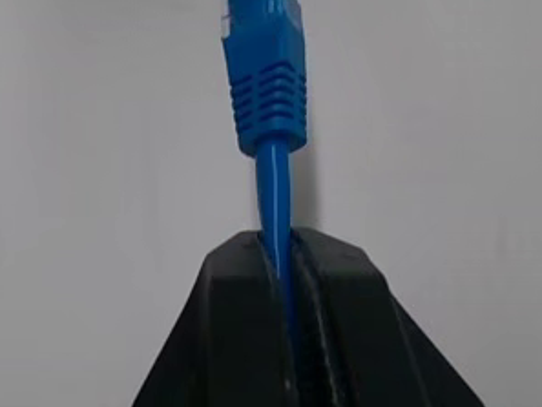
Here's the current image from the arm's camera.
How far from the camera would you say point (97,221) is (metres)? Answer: The depth is 0.144 m.
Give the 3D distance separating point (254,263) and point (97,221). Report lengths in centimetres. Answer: Close to 7.0 cm.
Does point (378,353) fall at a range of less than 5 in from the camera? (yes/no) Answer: yes
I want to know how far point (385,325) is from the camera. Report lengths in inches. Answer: It's roughly 2.8 in from the lens.
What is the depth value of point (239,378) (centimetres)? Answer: That's 6.5 cm.
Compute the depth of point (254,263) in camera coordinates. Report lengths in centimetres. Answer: Maybe 8.2 cm.
